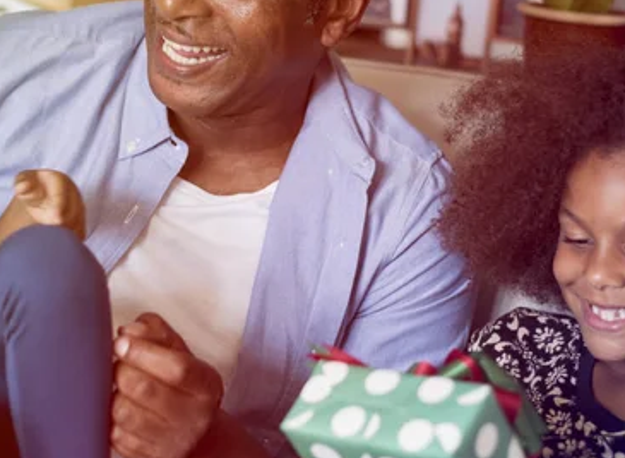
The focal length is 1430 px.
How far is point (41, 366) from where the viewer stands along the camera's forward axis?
4.32ft

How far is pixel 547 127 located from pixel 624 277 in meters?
0.24

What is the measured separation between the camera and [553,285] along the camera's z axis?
1.71m

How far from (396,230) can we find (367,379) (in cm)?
59

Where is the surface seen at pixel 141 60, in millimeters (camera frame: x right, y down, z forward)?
(-216, -211, 1790)

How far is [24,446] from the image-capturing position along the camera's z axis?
52.1 inches

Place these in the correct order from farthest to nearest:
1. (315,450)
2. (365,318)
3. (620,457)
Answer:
(365,318) → (620,457) → (315,450)

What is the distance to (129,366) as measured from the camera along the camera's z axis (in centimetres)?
142

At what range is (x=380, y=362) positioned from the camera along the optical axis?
174 cm

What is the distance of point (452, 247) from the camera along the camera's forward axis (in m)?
1.71

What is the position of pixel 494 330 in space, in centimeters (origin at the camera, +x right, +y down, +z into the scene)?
(21, 12, 167)

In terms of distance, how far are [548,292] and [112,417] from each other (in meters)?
0.59

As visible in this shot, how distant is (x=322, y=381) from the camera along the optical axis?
1200mm

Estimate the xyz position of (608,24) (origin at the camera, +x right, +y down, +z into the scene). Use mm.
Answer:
(507, -349, 2474)

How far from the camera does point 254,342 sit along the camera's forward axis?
170 cm

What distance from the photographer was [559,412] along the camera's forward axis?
1555 mm

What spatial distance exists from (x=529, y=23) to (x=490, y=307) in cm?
78

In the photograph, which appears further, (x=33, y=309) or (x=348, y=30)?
(x=348, y=30)

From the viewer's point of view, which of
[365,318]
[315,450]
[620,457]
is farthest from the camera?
[365,318]

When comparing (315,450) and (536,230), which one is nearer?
(315,450)

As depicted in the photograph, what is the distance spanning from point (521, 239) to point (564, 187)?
0.11 metres

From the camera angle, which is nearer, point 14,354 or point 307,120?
point 14,354

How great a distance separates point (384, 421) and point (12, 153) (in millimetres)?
765
